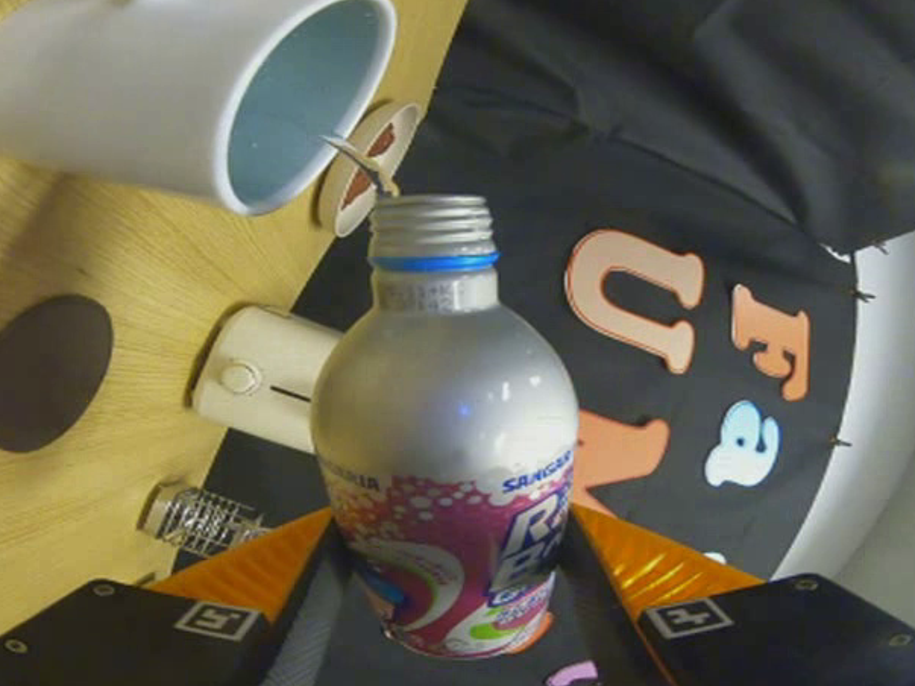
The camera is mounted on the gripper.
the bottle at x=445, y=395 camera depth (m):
0.097
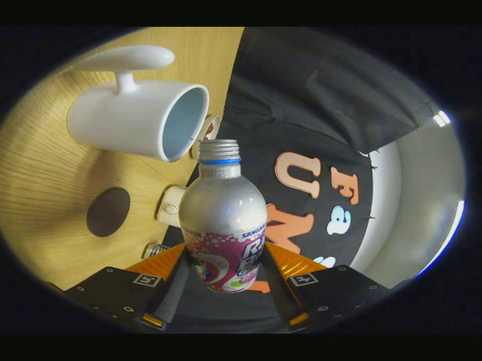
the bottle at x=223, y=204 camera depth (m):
0.097
